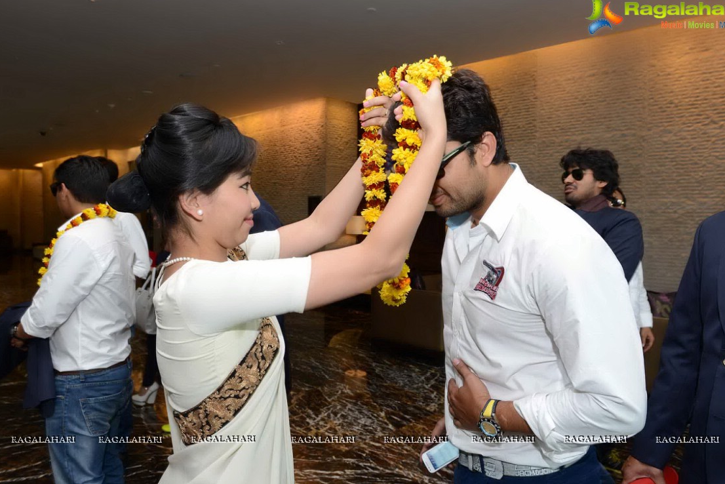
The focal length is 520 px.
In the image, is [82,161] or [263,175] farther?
[263,175]

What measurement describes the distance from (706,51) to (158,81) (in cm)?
816

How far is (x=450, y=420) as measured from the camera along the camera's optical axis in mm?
1623

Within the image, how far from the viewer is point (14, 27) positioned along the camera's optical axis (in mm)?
6406

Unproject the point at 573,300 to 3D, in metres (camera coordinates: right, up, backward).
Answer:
(0.48, -0.13, -1.20)

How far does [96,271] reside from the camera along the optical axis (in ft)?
7.78

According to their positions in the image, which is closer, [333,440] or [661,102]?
[333,440]

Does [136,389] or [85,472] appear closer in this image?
[85,472]

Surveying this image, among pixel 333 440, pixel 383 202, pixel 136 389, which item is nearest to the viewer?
pixel 383 202

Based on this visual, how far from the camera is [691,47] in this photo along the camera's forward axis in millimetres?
6098

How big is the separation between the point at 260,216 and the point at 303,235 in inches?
30.0

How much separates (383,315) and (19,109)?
32.6 ft

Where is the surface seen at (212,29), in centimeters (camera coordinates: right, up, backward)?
(-186, 264, -650)

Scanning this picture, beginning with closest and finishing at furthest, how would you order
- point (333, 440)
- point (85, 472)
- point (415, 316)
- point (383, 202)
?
point (383, 202), point (85, 472), point (333, 440), point (415, 316)

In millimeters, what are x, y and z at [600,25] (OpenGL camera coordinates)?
(2818, 2561, -6249)

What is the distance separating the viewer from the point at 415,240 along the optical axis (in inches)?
347

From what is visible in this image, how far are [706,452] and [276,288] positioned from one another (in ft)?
4.08

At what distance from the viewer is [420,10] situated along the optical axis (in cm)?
587

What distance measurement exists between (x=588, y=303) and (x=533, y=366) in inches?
10.7

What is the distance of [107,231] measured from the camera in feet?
8.05

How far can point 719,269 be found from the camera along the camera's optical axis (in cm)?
146

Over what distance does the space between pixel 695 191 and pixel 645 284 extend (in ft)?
4.11

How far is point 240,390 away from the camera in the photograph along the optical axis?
1311 mm
